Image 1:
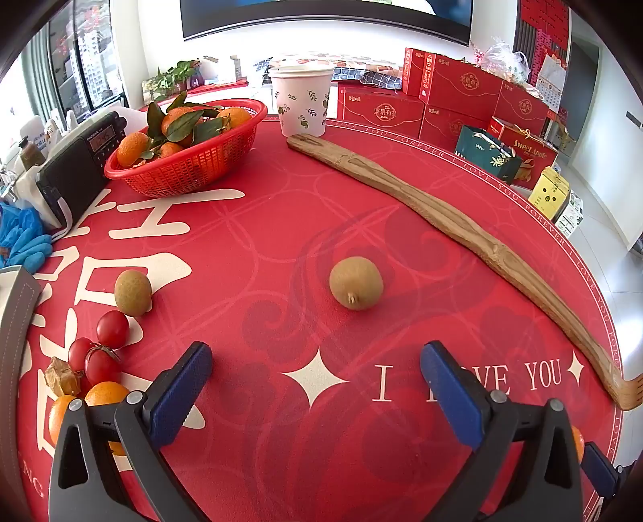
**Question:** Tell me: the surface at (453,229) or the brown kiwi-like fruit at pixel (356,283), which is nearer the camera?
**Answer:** The brown kiwi-like fruit at pixel (356,283)

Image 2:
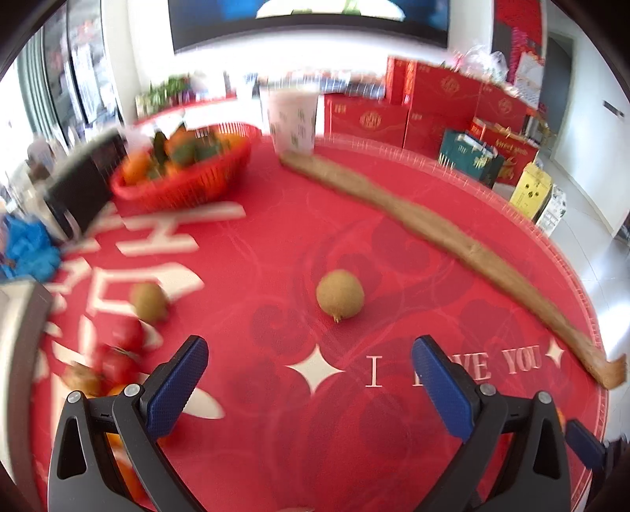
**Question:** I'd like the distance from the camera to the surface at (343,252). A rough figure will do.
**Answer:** 174 mm

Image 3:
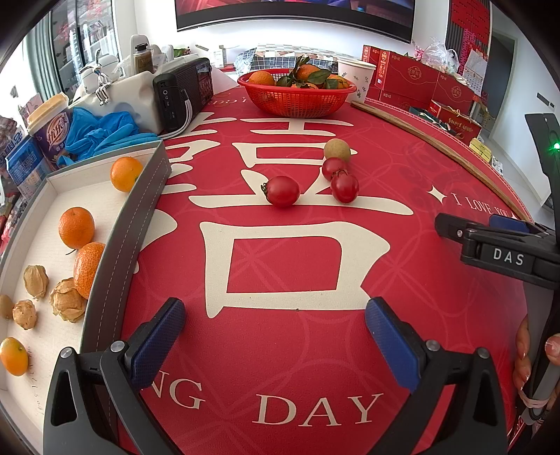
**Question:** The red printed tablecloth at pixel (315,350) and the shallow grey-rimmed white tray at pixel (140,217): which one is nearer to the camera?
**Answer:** The red printed tablecloth

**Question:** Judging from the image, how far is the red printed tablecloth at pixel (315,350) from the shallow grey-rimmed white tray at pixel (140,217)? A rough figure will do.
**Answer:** 143 mm

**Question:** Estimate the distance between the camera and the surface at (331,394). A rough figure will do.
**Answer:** 85 mm

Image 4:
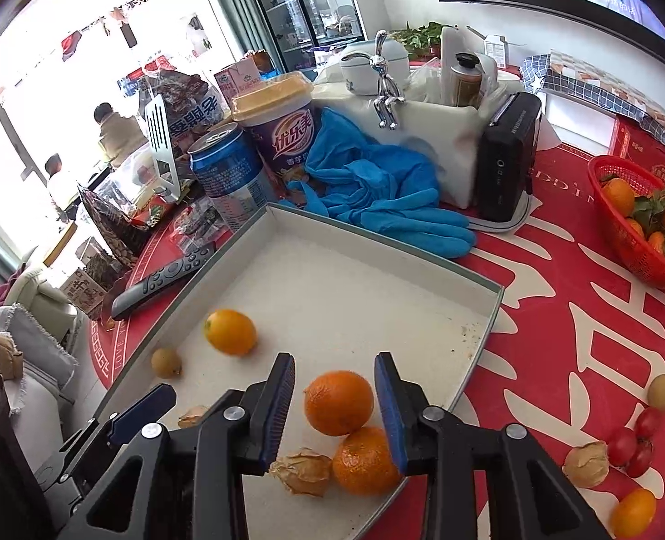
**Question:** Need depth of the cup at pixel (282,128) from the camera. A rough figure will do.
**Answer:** 228 mm

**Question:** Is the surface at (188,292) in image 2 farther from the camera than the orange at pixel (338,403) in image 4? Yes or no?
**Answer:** Yes

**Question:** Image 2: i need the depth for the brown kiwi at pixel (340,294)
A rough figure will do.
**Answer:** 126 mm

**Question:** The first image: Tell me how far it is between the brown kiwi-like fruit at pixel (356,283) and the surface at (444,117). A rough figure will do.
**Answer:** 1283 mm

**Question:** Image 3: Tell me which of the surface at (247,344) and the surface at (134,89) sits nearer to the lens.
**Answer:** The surface at (247,344)

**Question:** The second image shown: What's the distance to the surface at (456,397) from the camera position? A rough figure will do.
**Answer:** 63 mm

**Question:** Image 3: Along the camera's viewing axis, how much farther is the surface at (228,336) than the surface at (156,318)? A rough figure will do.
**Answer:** 22 mm

